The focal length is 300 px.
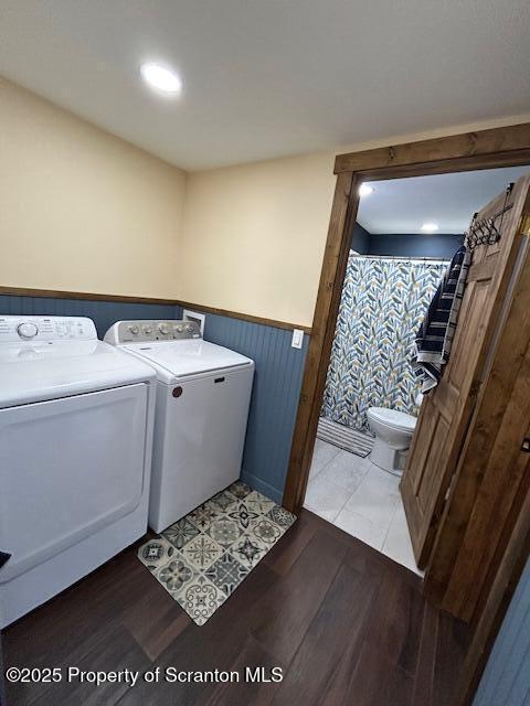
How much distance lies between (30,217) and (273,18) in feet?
4.90

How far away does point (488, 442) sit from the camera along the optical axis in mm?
1275

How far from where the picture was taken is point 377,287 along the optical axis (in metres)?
3.07

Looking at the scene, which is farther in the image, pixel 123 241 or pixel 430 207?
pixel 430 207

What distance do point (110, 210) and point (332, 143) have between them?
1.40m

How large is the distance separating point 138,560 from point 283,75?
221 cm

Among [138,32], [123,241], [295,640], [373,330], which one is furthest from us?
[373,330]

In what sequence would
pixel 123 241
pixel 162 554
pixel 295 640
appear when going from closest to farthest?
pixel 295 640, pixel 162 554, pixel 123 241

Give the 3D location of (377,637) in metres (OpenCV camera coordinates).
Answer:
(0.48, 1.22, 1.28)

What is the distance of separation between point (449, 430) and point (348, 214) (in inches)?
49.4

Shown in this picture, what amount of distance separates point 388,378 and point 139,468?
8.19 feet

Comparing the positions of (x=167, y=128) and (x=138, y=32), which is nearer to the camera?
(x=138, y=32)

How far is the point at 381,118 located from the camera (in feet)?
4.25

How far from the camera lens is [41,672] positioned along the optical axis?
3.38 feet

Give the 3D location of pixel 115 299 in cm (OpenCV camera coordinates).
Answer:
(-103, -37, 206)

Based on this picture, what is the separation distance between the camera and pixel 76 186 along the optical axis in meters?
1.73

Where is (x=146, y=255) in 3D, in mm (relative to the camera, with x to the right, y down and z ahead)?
(-867, -714, 2182)

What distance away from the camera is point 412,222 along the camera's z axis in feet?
9.60

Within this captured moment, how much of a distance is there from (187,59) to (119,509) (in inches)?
73.6

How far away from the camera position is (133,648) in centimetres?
114

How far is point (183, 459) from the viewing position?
164cm

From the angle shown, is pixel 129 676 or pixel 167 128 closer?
pixel 129 676

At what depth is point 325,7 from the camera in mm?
835
